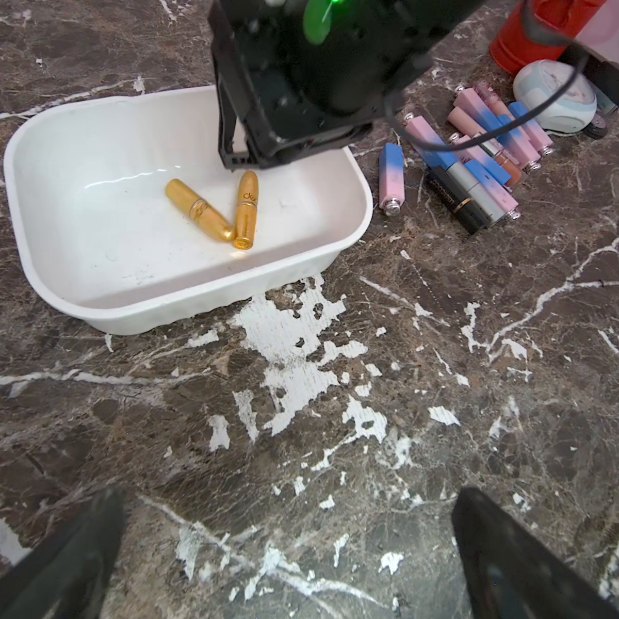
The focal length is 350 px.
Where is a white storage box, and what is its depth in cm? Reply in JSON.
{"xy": [119, 261], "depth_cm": 28.0}
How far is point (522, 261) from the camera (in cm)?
37.4
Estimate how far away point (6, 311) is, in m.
0.253
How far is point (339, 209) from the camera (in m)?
0.310
